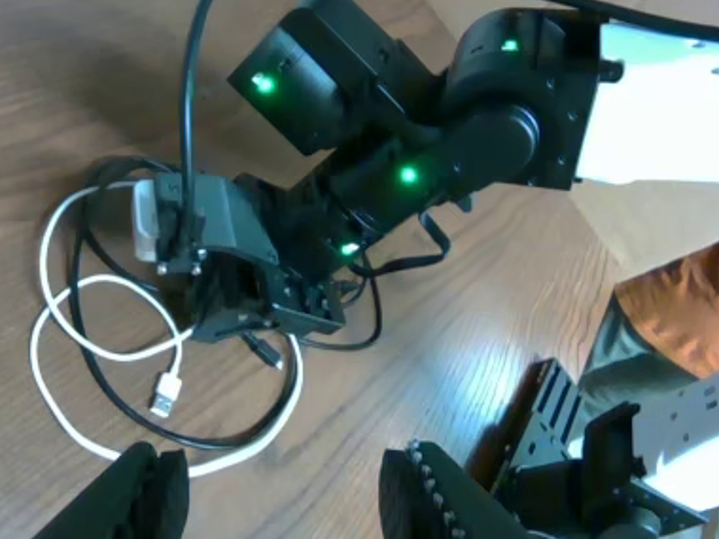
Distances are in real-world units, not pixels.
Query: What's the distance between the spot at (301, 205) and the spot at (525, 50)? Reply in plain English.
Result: Around 140mm, point to point.
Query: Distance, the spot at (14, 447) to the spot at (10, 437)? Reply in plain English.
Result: Around 6mm.
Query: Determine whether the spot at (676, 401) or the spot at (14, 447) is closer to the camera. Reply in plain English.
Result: The closer one is the spot at (14, 447).
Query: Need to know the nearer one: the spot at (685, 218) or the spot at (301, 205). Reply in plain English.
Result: Looks like the spot at (301, 205).
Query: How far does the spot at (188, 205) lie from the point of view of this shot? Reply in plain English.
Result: Roughly 316mm from the viewpoint.
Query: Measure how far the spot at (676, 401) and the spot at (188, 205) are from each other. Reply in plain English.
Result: Close to 352mm.
